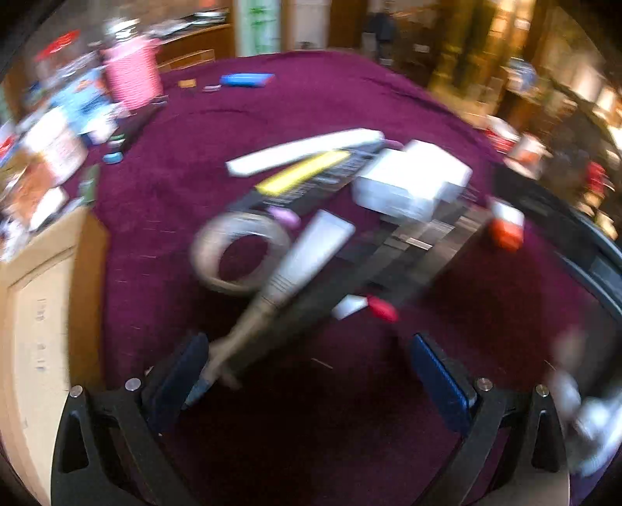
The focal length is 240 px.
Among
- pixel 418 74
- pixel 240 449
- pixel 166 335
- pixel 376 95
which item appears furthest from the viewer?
pixel 418 74

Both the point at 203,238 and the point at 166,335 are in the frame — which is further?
the point at 203,238

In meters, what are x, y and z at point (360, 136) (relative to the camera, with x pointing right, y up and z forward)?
(0.046, 0.112, 0.191)

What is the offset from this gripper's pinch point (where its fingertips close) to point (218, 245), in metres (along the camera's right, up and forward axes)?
(-0.056, 0.045, 0.010)

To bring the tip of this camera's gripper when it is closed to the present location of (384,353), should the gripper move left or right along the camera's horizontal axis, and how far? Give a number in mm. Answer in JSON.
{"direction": "right", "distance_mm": 39}

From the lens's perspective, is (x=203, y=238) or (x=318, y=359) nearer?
(x=318, y=359)

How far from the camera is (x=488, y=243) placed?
0.16 metres

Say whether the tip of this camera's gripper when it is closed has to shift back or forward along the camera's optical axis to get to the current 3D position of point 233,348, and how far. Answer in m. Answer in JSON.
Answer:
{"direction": "back", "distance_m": 0.020}

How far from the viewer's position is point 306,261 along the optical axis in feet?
0.45

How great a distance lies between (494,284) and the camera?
13.8 centimetres

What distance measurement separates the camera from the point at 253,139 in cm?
20.0

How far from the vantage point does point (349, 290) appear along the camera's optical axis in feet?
0.42

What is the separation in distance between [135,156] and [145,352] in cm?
20.9

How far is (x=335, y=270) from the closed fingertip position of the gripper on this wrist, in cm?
3.4

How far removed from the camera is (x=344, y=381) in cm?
10.7

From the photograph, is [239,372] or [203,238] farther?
[203,238]

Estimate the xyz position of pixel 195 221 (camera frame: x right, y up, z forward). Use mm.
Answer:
(-78, 28, 150)

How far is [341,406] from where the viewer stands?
0.10m

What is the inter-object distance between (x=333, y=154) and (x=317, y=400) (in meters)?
0.17

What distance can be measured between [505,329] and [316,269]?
141mm

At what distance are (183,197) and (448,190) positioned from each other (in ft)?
0.66

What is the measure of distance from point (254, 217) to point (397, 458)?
0.16 meters

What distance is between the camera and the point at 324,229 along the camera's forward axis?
0.482 ft

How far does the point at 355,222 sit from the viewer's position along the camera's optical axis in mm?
151

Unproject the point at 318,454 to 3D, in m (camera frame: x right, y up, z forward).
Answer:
(0.004, -0.093, 0.088)

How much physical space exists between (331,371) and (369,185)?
0.11 m

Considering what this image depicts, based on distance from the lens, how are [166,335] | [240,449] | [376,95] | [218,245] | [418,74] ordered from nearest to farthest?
[240,449]
[166,335]
[218,245]
[376,95]
[418,74]
